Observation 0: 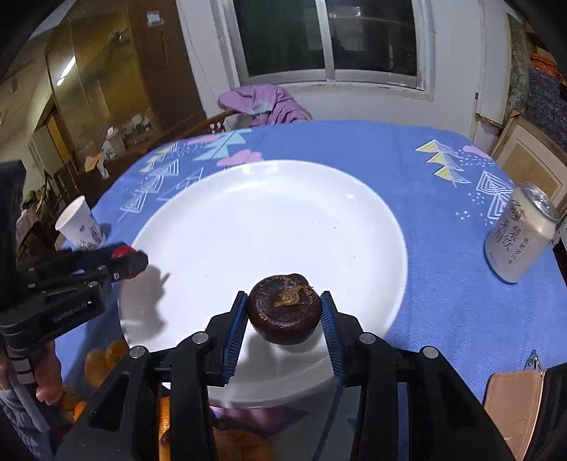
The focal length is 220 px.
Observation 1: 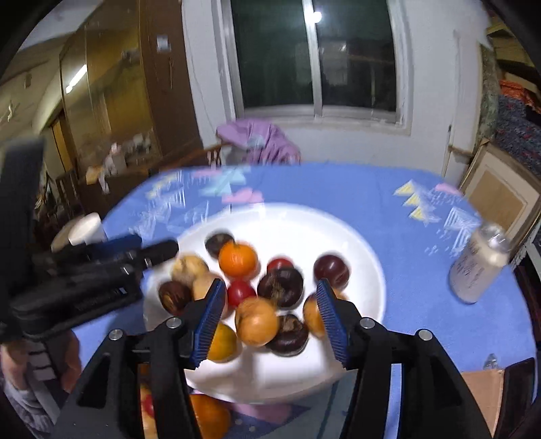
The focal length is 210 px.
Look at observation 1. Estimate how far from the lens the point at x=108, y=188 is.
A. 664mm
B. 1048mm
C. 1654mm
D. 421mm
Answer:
B. 1048mm
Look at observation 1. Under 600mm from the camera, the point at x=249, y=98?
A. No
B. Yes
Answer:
A. No
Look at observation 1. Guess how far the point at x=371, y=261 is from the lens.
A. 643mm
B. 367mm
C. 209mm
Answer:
C. 209mm
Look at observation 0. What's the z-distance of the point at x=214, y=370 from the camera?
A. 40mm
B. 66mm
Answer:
B. 66mm
